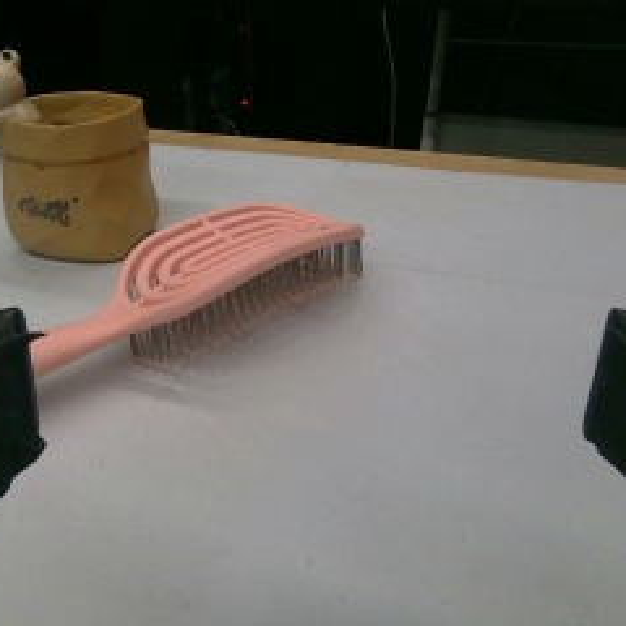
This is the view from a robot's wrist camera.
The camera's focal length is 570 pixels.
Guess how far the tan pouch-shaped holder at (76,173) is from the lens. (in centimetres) 28.0 centimetres.
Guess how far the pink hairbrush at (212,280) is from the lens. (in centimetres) 22.0 centimetres.
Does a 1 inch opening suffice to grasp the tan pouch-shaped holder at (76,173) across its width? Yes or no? No.
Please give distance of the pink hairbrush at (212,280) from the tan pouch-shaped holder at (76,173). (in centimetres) 11.0 centimetres.
